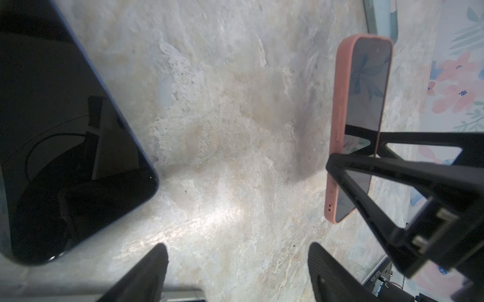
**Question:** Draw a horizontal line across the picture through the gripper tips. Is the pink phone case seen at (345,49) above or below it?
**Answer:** above

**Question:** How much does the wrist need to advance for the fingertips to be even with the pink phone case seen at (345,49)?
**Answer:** 73 mm

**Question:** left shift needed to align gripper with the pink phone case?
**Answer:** no

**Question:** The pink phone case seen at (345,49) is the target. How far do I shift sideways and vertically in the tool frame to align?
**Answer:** 76 mm to the right; 96 mm up

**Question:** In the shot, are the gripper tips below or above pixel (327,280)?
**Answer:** above

